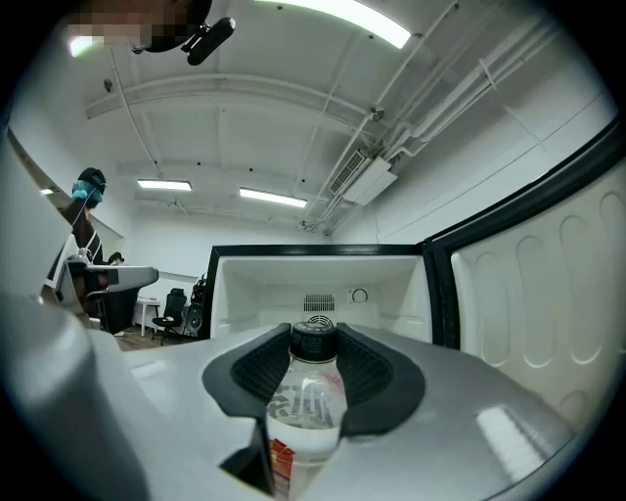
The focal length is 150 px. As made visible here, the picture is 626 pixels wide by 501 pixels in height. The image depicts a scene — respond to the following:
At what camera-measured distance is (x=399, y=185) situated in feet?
7.44

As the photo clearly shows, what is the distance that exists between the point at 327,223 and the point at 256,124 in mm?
3004

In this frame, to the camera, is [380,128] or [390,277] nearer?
[390,277]

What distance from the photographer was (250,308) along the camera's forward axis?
0.34 m

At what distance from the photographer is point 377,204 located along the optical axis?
9.214 feet

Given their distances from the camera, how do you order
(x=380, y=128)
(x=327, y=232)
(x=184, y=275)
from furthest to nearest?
(x=327, y=232) → (x=184, y=275) → (x=380, y=128)

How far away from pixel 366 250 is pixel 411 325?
0.601ft

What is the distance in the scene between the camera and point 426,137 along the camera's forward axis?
125.6 centimetres

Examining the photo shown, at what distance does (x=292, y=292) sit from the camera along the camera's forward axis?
16.69 inches

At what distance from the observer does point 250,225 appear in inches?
150.69

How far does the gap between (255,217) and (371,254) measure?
396.7cm

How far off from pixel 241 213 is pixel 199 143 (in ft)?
6.35

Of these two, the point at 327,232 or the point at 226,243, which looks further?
the point at 327,232

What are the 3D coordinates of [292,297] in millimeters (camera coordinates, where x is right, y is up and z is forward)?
(-60, -147, 419)

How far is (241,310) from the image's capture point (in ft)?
0.95

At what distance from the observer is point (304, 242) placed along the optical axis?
14.145 ft

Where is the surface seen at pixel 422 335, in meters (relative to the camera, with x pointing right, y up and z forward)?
(0.196, -0.158, 0.209)
